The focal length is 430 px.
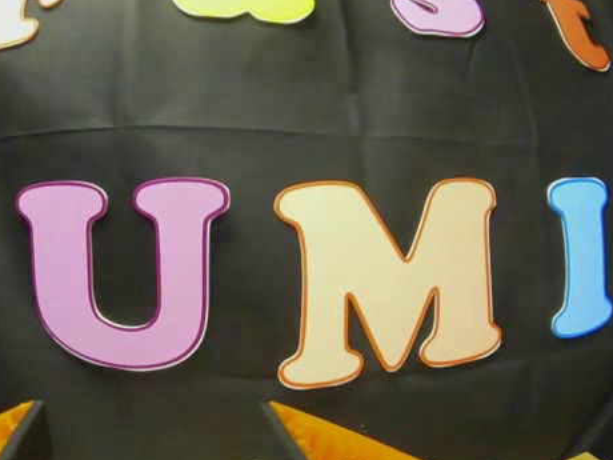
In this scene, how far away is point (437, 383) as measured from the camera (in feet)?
1.836

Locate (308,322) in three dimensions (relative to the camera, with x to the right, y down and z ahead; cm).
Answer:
(0.7, 13.0, 52.9)

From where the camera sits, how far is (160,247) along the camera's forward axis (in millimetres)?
507

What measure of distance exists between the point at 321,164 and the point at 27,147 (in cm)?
41.5

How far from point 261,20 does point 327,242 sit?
379 millimetres

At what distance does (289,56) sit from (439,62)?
24.8cm

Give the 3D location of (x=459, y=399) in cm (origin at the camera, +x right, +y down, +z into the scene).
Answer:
(24.9, 27.3, 56.5)

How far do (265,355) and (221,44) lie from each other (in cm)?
48.8

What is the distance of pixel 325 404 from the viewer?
0.538 m

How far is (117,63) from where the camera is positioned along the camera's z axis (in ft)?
1.707

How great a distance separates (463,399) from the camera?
566 millimetres

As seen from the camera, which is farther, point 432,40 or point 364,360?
point 432,40

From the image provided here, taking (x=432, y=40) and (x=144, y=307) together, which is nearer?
(x=144, y=307)

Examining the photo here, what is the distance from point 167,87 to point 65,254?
0.297 m

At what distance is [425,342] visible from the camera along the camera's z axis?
55.7 centimetres

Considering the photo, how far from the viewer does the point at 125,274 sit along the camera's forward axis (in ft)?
1.679

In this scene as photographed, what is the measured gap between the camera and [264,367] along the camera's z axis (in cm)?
52.7

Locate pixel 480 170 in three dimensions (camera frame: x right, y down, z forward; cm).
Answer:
(27.0, -9.5, 60.3)

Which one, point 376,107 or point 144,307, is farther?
point 376,107

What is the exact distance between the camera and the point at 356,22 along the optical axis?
1.978 feet

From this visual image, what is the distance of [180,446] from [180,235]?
1.149ft
